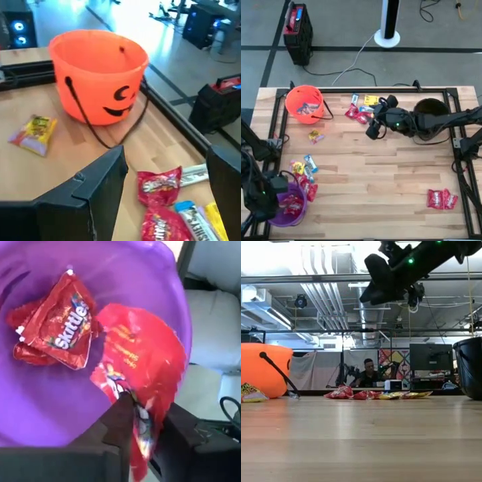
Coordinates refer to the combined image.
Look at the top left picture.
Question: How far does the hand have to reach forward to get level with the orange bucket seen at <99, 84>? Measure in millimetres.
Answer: The orange bucket seen at <99, 84> is 239 millimetres ahead.

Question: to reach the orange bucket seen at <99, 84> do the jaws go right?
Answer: no

